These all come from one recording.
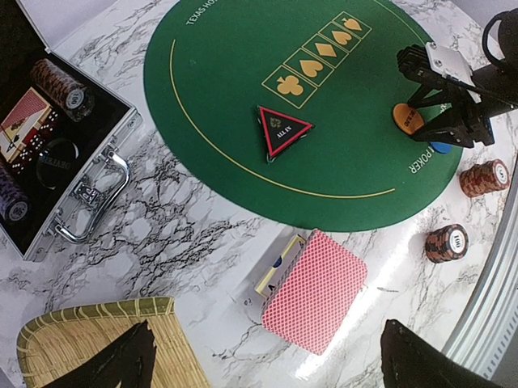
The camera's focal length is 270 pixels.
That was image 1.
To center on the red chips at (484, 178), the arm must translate right.
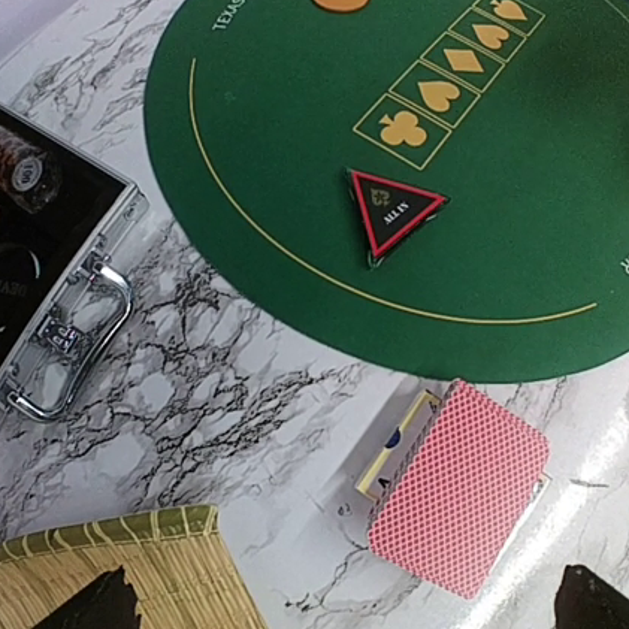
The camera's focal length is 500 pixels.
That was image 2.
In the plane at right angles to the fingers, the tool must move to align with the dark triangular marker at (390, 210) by 29 mm right and 37 mm up.
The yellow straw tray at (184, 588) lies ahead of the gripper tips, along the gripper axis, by 101 mm.
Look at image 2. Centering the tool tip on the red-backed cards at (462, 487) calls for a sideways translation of 60 mm right.
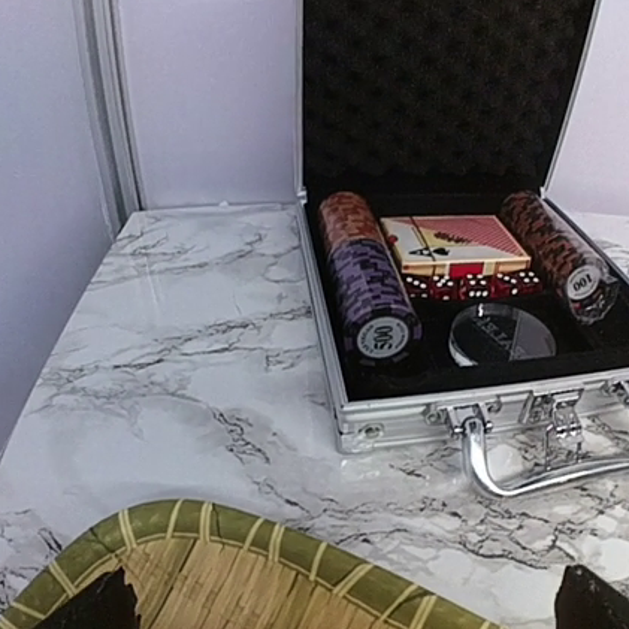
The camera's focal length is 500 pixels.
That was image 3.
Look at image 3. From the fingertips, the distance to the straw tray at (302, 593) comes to 67 mm.
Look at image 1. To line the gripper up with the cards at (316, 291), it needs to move 44 mm right.
